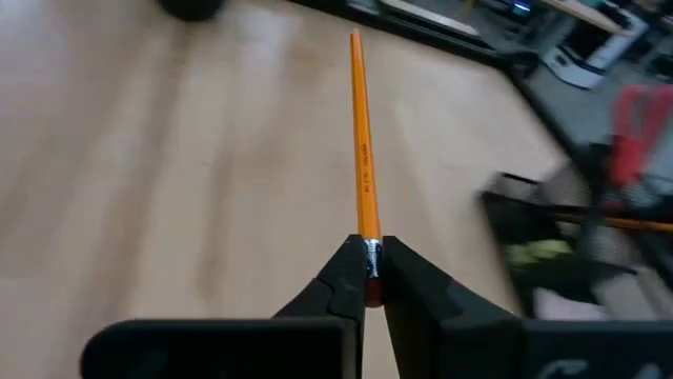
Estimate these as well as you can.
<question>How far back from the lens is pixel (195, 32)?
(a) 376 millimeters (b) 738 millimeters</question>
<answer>(a)</answer>
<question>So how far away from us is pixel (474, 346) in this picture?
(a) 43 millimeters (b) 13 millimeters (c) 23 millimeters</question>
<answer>(a)</answer>
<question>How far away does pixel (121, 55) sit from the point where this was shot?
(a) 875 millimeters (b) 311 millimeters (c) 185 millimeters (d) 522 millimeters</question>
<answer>(b)</answer>
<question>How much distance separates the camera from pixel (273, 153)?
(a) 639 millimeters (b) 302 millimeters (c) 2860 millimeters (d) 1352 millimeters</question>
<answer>(b)</answer>
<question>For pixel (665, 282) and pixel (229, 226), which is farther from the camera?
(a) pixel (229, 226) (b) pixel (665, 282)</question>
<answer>(b)</answer>
